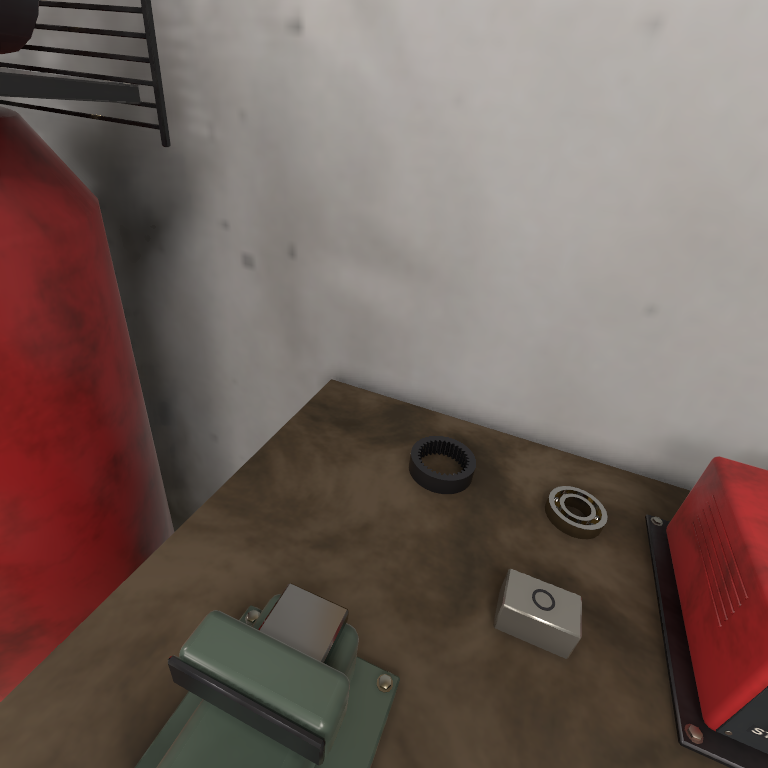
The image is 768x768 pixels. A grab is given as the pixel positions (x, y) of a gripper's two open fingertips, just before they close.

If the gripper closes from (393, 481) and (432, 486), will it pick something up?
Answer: No

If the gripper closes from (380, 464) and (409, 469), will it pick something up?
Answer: No

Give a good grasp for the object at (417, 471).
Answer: [[401, 457], [430, 462]]

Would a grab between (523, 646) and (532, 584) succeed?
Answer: Yes

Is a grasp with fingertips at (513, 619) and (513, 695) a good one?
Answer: No

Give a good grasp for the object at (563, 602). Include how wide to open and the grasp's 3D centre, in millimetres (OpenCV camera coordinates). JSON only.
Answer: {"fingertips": [[500, 572], [525, 651]], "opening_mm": 89, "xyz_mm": [142, 249, 489]}

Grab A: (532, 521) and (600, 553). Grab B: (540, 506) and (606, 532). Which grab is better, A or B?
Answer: B

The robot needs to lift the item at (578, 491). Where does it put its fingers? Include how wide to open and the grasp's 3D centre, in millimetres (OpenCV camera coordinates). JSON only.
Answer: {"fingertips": [[543, 498], [606, 531]], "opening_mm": 90, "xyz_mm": [272, 187, 633]}

